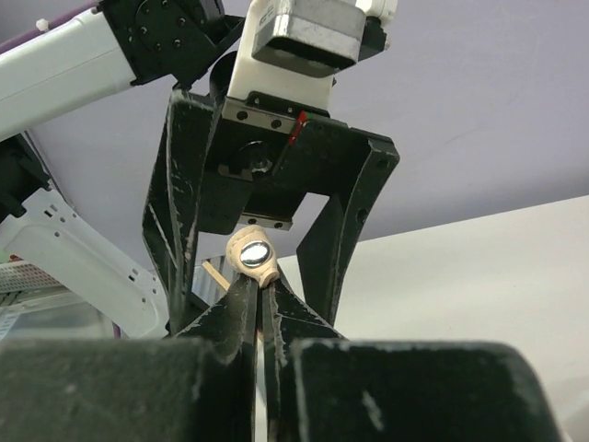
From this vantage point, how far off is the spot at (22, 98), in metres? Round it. 0.28 metres.
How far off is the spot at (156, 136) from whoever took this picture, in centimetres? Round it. 66 centimetres.
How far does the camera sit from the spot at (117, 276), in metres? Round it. 0.40 metres.
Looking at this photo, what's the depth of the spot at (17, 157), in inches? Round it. 14 inches.
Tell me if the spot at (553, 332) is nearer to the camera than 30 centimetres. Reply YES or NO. NO.
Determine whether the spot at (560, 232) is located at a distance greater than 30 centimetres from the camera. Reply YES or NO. YES.
